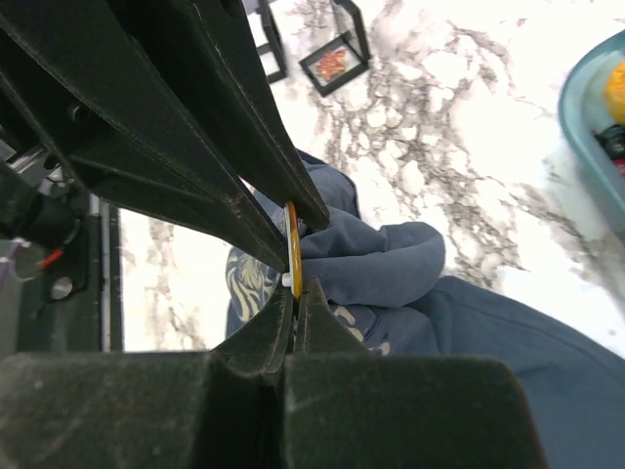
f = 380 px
Do we move right or left to line up with the small black frame stand at pixel (335, 63)?
=> right
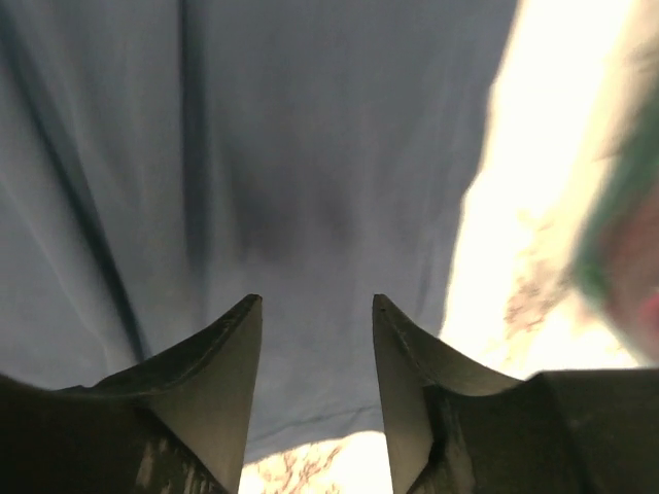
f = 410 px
Do we move right or left to line up with the garment at pixel (204, 153)?
=> left
